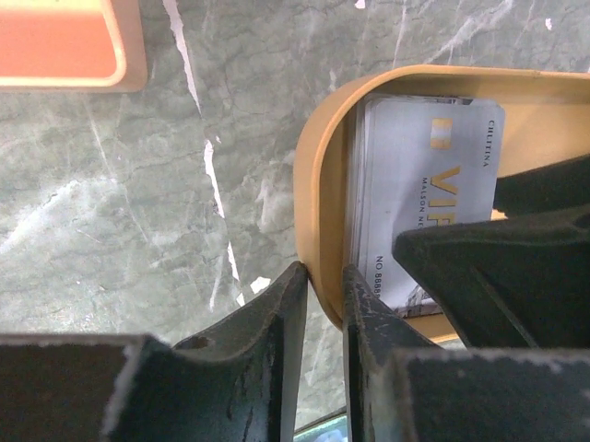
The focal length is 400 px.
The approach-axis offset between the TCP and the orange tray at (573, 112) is 9 centimeters.
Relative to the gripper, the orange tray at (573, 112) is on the right.
